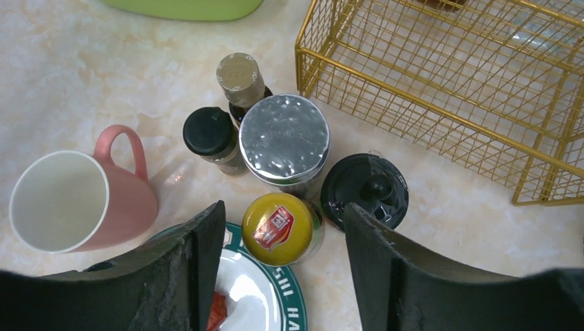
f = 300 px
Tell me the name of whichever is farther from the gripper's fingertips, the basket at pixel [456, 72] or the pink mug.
basket
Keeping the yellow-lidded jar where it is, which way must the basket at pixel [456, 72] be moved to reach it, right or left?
left
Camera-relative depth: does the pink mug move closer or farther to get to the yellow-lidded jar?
closer
